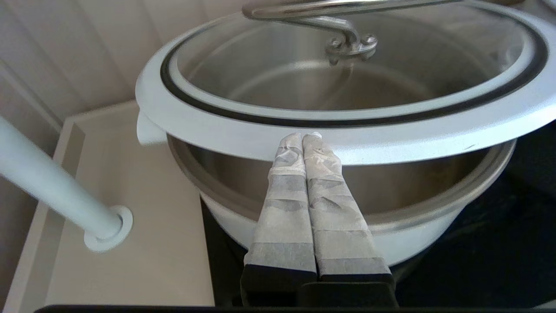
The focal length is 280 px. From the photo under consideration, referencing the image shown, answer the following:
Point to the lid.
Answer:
(390, 138)

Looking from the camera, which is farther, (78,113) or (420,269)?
(78,113)

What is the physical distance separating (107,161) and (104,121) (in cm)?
8.1

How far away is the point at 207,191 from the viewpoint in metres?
0.222

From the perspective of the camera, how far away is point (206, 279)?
0.292 meters

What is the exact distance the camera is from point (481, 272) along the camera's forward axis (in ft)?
0.898

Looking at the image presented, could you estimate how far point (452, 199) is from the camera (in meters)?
0.197

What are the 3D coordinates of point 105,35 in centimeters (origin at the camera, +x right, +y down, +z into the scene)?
(-24.6, -17.8, 40.4)

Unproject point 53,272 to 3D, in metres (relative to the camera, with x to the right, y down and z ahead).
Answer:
(-0.247, 0.122, 0.311)

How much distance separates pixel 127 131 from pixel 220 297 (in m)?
0.312

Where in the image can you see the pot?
(417,234)

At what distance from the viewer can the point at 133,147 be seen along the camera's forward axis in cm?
42.9

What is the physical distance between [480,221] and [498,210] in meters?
0.027

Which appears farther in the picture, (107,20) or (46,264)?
(107,20)

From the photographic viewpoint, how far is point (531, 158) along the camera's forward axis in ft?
1.151

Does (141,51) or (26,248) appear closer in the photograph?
(26,248)

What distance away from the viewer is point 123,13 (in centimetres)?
39.2

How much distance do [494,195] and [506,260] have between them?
0.079m

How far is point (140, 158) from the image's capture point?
0.413 meters
